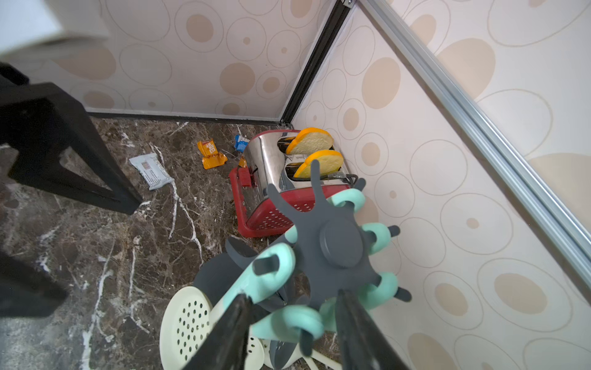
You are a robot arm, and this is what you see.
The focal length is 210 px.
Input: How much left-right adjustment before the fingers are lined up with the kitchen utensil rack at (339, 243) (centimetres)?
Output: 2.4 cm to the right
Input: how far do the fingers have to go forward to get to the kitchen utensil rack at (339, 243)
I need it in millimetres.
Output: 26 mm
